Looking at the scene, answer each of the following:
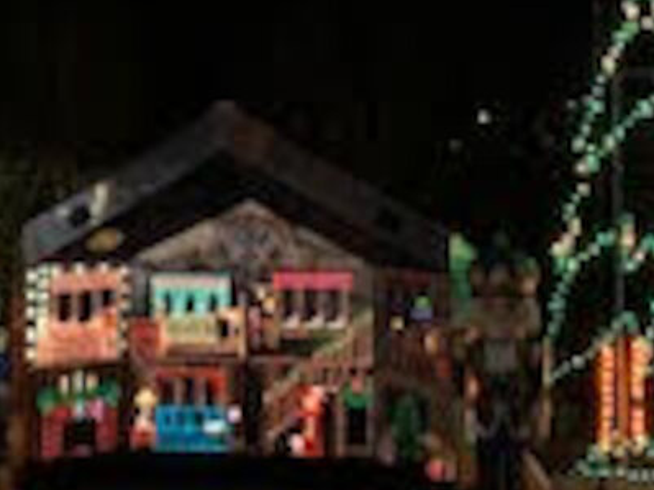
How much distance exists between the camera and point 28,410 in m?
11.1

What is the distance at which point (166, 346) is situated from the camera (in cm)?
1156

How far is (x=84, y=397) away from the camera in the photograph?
1148cm

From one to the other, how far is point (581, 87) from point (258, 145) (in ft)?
24.7

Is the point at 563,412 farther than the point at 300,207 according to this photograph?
Yes

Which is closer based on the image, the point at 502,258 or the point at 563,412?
the point at 502,258

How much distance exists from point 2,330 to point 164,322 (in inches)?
53.1

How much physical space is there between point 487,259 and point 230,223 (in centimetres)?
222

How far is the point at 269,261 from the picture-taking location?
1158cm

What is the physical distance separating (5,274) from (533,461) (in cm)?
388

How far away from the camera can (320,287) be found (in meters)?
11.6

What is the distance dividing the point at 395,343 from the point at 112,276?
1913 mm

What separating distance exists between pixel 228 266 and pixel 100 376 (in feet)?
3.56

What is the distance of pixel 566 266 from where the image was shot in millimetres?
11028

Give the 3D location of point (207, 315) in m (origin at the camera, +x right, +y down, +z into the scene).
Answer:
(-0.77, 0.45, 11.55)

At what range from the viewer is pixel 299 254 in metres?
11.6

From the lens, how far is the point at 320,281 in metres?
11.6

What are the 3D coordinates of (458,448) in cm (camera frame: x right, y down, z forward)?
(78, 121, 1080)

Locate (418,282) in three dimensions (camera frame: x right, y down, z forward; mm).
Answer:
(577, 236, 11321)

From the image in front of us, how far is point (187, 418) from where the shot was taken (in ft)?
38.0
